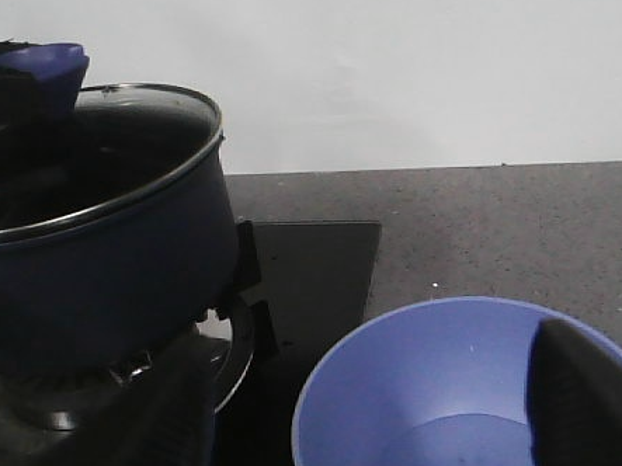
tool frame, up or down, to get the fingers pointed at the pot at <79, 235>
down
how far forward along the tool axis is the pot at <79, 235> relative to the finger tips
18.0cm
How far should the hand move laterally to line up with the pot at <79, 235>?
left 12.7cm
